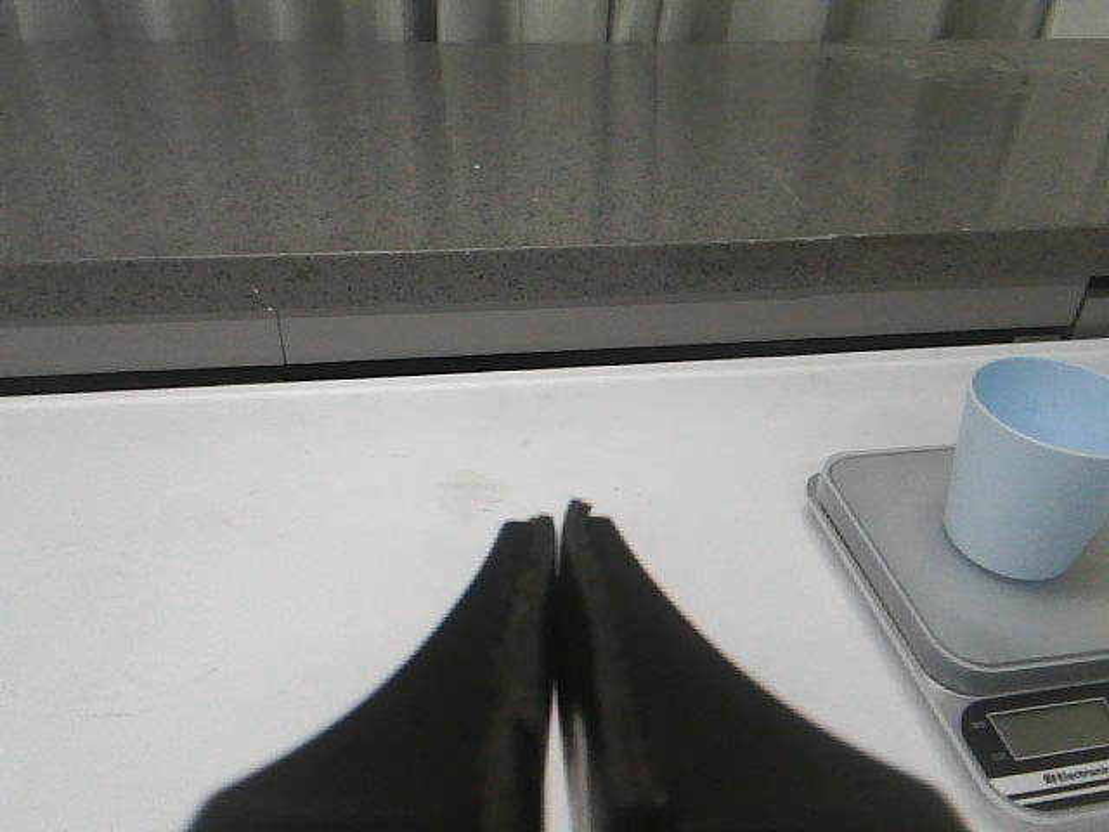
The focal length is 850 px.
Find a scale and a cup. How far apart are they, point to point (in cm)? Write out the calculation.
Scale: at (1007, 657), depth ≈ 35.6 cm
Cup: at (1030, 472), depth ≈ 35.0 cm
Difference in the image plane ≈ 7.8 cm
Depth difference = 35.6 − 35.0 = 0.6 cm
Straight-line distance = √(difference in the image plane² + depth difference²) = √(7.8² + 0.6²) = 7.8 cm
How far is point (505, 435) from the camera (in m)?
0.54
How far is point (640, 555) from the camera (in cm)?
45.4
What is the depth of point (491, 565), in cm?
10.6
